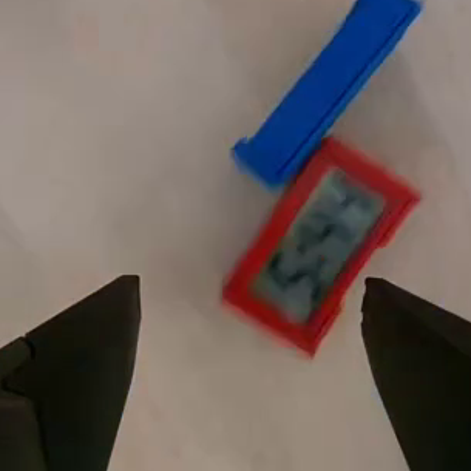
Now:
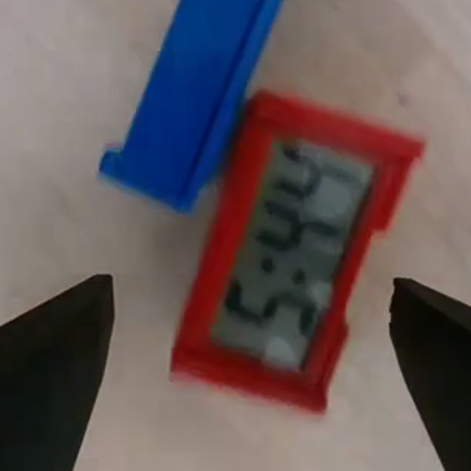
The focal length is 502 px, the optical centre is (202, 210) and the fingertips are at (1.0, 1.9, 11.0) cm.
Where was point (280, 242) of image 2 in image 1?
[314, 235]
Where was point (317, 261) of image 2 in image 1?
[334, 255]
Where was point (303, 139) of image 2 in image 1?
[347, 173]
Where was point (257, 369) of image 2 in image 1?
[276, 317]
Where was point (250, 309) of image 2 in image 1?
[283, 274]
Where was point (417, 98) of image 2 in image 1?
[422, 170]
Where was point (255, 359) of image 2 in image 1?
[276, 310]
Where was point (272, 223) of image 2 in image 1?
[313, 221]
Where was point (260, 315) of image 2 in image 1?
[286, 281]
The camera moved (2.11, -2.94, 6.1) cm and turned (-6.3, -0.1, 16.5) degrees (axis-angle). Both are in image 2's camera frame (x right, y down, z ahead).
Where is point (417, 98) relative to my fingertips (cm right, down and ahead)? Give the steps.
Same point in image 1: (422, 170)
Lens distortion: small
With the camera's turn undone = (422, 170) rotated by (6.3, 0.1, -16.5) degrees = (399, 52)
Parallax in y = 52 − 98 = -46 px
Pixels from centre = 52 − 210 = -158 px
Depth = (focal length × move down − pixels from centre × move ahead) ÷ parallax = (502 × (-2.94) − (-158) × 6.1) ÷ (-46) = (-1475.88 − (-963.8)) ÷ (-46) = -512.08 ÷ (-46) = 11.1 cm
Right of the camera = (x − centre x) × depth ÷ focal length = (417 − 202) × 11.1 ÷ 502 = 4.8 cm
Down from the camera = (y − centre y) × depth ÷ focal length = (98 − 210) × 11.1 ÷ 502 = -2.5 cm
From the fingertips = (right, down, depth) − fingertips = (4.8, -2.5, 11.1) − (1.0, 1.9, 11.0) = (3.8, -4.4, 0.1) cm
Is that point where the fingertips would close? no
